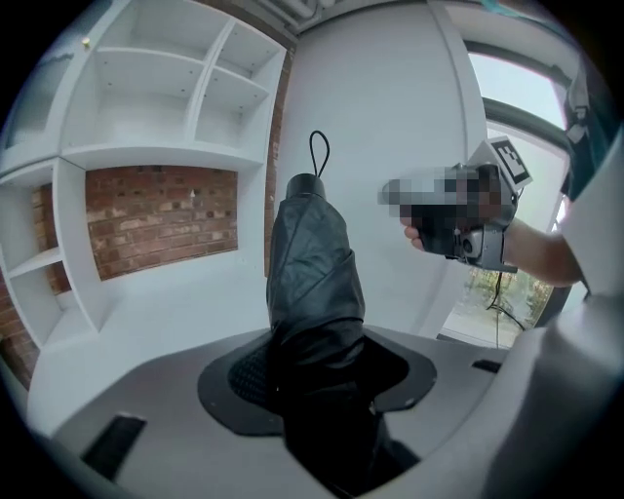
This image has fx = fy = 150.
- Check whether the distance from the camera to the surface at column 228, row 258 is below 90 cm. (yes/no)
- yes
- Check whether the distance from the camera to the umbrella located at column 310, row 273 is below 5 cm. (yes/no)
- no
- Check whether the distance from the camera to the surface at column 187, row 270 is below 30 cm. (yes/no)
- no
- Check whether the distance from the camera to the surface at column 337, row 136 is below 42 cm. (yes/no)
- no
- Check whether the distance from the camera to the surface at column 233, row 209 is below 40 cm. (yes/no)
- no
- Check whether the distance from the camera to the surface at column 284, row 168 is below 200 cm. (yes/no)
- yes
